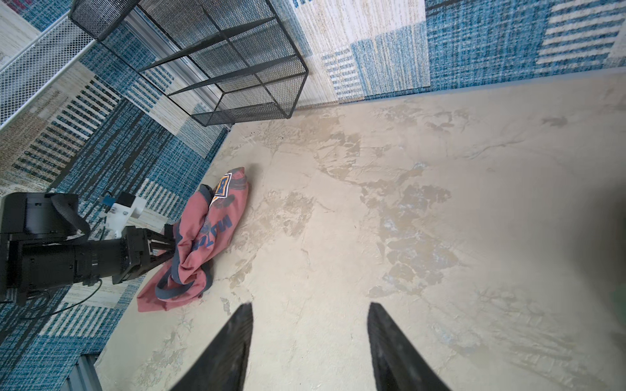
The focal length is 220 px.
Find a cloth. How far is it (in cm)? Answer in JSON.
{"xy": [214, 210], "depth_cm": 44.9}
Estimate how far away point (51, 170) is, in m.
0.479
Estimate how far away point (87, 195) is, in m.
0.529
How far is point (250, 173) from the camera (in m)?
0.558
